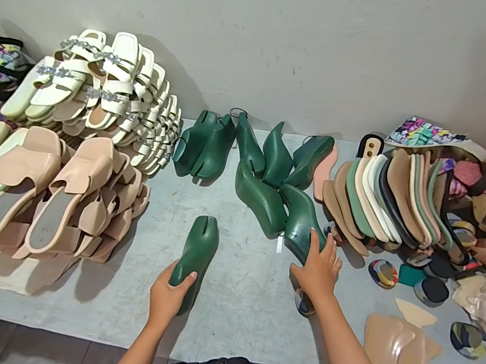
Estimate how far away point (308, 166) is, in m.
0.661
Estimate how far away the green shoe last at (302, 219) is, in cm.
59.8
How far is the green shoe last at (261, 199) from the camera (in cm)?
65.1
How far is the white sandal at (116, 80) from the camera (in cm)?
53.6
